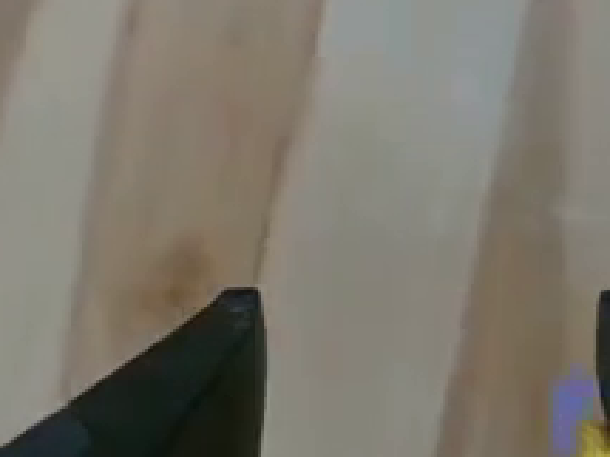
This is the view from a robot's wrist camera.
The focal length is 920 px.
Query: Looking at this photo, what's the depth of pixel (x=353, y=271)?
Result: approximately 20.6 cm
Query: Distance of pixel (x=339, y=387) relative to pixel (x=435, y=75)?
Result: approximately 7.3 cm
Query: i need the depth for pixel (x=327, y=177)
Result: approximately 20.4 cm
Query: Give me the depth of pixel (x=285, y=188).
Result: approximately 20.5 cm
